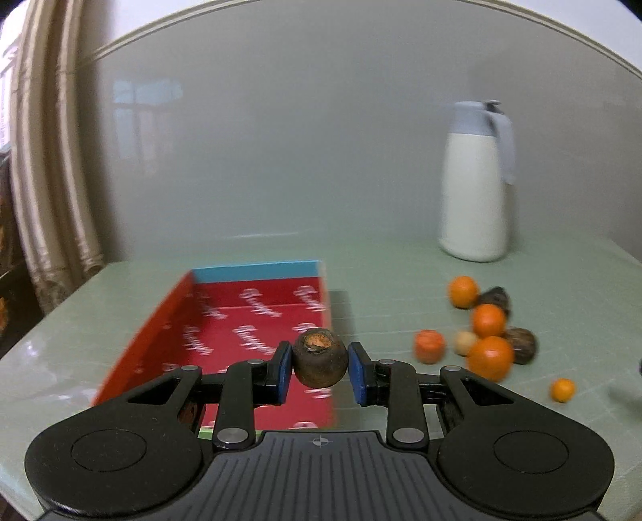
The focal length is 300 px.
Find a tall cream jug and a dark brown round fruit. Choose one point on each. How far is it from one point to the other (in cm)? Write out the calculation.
Tall cream jug: pixel (475, 180), depth: about 40.4 cm
Dark brown round fruit: pixel (319, 362), depth: about 12.7 cm
Difference in the image plane: about 30.6 cm
Depth difference = 40.4 - 12.7 = 27.7 cm
Straight-line distance = sqrt(difference in the image plane^2 + depth difference^2) = sqrt(30.6^2 + 27.7^2) = 41.3 cm
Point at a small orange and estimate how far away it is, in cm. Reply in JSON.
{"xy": [562, 390], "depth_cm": 18.1}
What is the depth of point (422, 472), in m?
0.048
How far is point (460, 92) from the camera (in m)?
0.450
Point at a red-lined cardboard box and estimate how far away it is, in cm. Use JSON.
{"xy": [248, 320], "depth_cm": 34.6}
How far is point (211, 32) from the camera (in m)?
0.419
